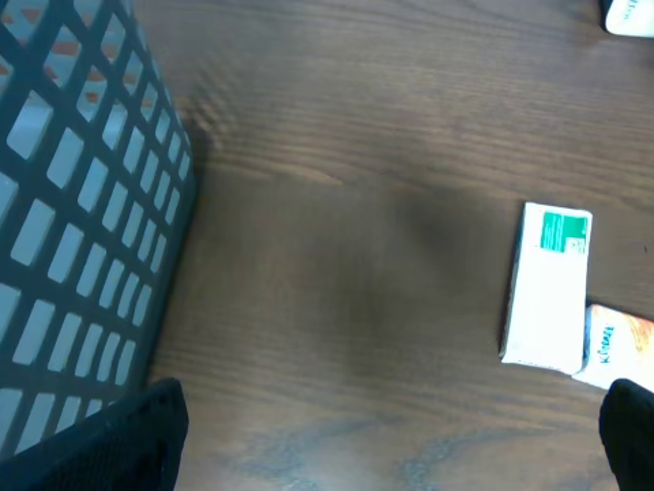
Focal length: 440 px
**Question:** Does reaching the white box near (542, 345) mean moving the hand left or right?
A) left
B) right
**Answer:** B) right

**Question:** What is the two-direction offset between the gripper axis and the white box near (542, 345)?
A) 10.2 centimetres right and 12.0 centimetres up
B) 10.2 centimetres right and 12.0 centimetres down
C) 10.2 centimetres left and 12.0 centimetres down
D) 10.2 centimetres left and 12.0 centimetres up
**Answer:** B) 10.2 centimetres right and 12.0 centimetres down

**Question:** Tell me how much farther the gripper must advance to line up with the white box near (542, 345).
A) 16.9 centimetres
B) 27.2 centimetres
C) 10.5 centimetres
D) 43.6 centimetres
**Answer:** A) 16.9 centimetres

